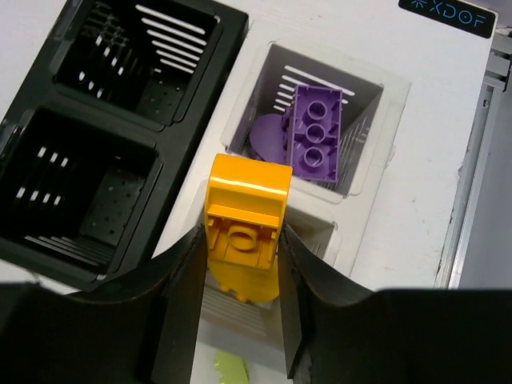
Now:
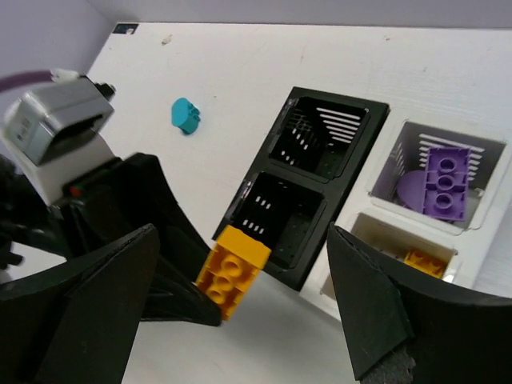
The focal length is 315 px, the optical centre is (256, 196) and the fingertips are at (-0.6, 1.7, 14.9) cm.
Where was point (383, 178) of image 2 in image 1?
[242, 125]
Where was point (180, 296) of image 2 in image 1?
out of view
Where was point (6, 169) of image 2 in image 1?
out of view
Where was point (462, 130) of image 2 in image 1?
[338, 64]
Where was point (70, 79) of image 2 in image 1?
out of view
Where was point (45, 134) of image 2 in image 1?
out of view
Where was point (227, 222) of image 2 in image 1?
out of view
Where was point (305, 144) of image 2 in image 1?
[119, 66]
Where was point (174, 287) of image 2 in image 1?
out of view
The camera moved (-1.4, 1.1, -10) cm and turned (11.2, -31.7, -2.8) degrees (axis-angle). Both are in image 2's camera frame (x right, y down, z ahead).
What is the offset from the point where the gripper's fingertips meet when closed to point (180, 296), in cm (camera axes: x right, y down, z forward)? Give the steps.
Match in image 1: out of view, so can't triangulate
Estimated depth ≈ 20.8 cm
Right of the camera = (x − centre x) × depth / focal length = (180 − 256) × 20.8 / 315 = -5.0 cm
Down from the camera = (y − centre y) × depth / focal length = (296 − 196) × 20.8 / 315 = 6.6 cm
Offset = (right, down, depth) − fingertips = (-5.0, 6.6, 20.8) − (-0.6, 1.7, 14.9) = (-4.4, 4.9, 5.9) cm
Would closing now pinch that exact spot? no
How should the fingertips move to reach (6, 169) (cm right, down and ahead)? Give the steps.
Match in image 1: out of view, so can't triangulate
Estimated depth ≈ 21.5 cm
Right of the camera ≈ -17.4 cm
Down from the camera ≈ -1.9 cm
Offset = (right, down, depth) − fingertips = (-17.4, -1.9, 21.5) − (-0.6, 1.7, 14.9) = (-16.8, -3.6, 6.6) cm
Would closing now pinch that exact spot? no
